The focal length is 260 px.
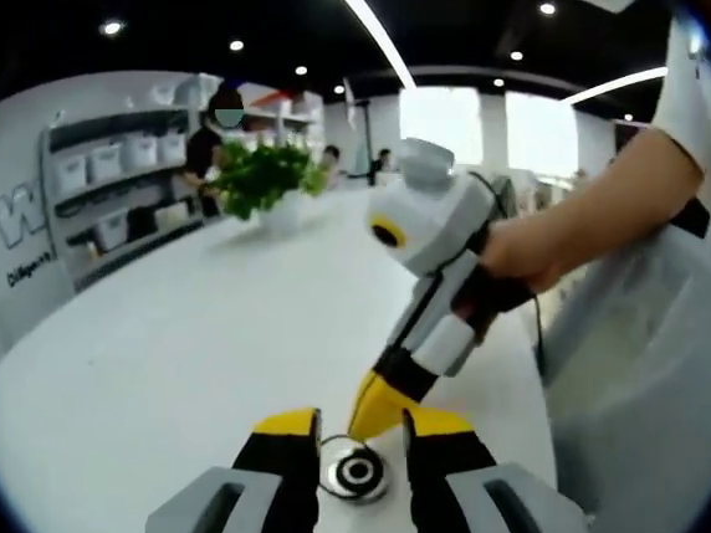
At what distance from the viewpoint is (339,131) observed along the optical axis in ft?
15.13

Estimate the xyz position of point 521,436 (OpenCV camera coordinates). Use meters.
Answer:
(0.134, 0.133, 0.147)

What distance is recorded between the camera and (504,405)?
18.1 centimetres

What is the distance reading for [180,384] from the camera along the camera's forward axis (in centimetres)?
22.7

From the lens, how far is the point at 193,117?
178.0 cm

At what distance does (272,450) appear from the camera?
0.07 meters

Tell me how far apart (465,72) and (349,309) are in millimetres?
5049

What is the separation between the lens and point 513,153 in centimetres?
396.3

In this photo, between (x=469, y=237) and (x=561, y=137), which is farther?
(x=561, y=137)

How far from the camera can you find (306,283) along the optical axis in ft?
1.45

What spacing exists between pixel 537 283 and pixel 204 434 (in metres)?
0.30

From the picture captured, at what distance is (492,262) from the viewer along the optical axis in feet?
0.48

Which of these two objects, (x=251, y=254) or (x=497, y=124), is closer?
(x=251, y=254)

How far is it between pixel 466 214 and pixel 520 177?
5.19 meters

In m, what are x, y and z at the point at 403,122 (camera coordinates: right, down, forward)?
(0.911, -2.793, 4.512)

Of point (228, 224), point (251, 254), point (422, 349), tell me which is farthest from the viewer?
point (228, 224)

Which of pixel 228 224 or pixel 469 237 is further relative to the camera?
pixel 228 224

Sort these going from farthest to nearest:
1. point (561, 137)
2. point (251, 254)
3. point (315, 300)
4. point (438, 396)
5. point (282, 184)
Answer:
point (561, 137)
point (282, 184)
point (251, 254)
point (315, 300)
point (438, 396)

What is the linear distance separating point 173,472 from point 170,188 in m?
2.83

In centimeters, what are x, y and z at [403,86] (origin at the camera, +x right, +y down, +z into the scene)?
(92.2, -354.8, 425.5)

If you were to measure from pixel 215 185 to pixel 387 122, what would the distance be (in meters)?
4.80

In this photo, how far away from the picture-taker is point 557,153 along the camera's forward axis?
3559 millimetres

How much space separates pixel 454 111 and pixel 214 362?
5.31 meters
